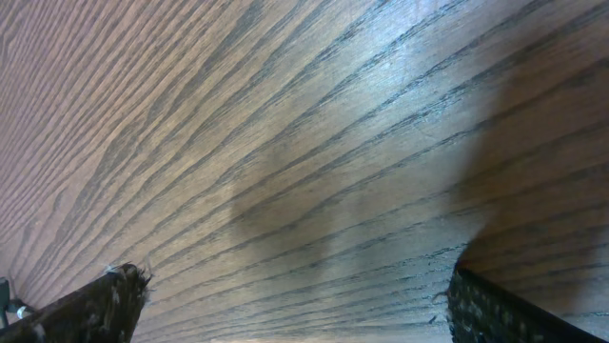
Work out how far the surface at (433,99) is from the camera's viewpoint. (Unit: centimeters) Use a full sentence.
The camera is separated from the surface at (433,99) by 8.3 centimeters.
What's the z-distance of the surface at (231,329) from the camera? (Unit: centimeters) Use a full sentence.
Looking through the camera, the surface at (231,329) is about 15.6 centimeters away.
Is distance camera to the surface at (480,117) smaller than 5 centimeters?
nope
Checking: how far is the surface at (344,71) from my camera right now? (Unit: centimeters) Use a full sentence.
Relative to the camera, the surface at (344,71) sits at a depth of 9.1 centimeters.
How far back from the lens is the surface at (411,315)? (Unit: centimeters) Use a full sentence.
From the viewpoint of this photo, the surface at (411,315) is 10.6 centimeters away.
